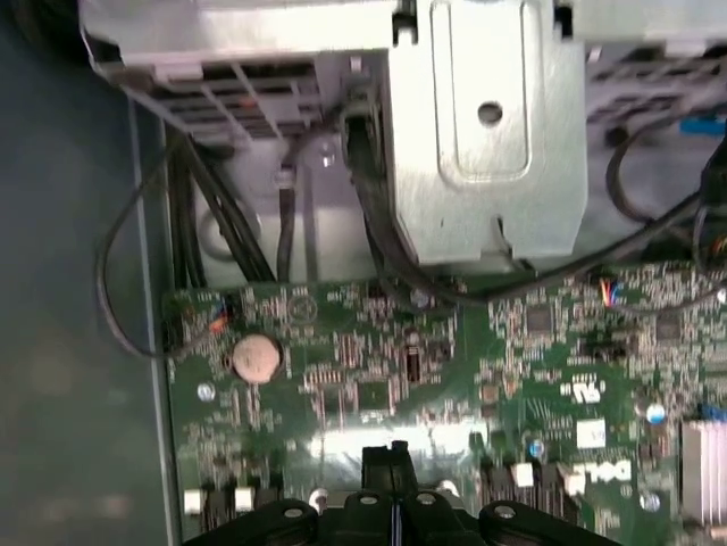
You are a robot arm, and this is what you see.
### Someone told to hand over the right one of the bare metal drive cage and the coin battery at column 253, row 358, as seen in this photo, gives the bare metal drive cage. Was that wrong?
no

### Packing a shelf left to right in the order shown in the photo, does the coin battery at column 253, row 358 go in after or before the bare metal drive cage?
before

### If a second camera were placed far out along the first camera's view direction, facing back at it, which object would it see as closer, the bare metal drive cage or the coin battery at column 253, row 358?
the coin battery

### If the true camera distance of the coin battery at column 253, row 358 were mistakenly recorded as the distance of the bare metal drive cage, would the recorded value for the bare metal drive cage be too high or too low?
too high

